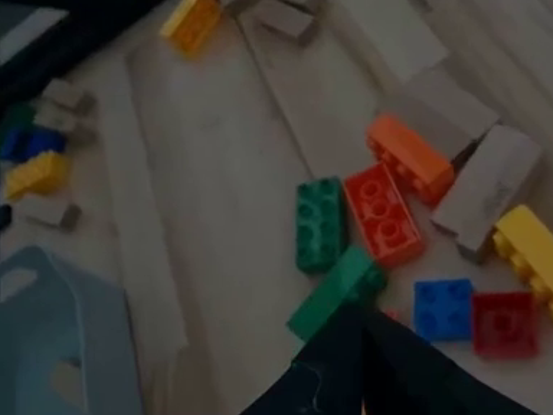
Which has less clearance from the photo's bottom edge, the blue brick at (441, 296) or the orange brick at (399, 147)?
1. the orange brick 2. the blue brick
2.
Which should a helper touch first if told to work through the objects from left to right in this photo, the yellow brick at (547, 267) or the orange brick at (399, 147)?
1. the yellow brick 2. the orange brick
2.
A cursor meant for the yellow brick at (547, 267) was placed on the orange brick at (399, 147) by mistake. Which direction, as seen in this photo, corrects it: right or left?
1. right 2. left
1.
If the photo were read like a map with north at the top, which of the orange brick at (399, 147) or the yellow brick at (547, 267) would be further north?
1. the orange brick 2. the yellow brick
1.
